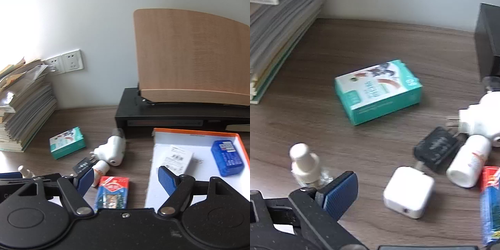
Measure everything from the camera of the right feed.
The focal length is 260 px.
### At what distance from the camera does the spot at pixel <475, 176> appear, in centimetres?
roughly 25.0 centimetres

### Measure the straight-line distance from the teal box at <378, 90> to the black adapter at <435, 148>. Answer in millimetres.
roughly 106 millimetres

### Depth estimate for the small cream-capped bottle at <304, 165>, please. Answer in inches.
roughly 8.9 inches

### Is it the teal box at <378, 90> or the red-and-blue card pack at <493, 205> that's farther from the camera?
the teal box

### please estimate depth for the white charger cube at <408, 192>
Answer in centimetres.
roughly 24.2 centimetres

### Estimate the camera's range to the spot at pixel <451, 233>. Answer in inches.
roughly 9.3 inches

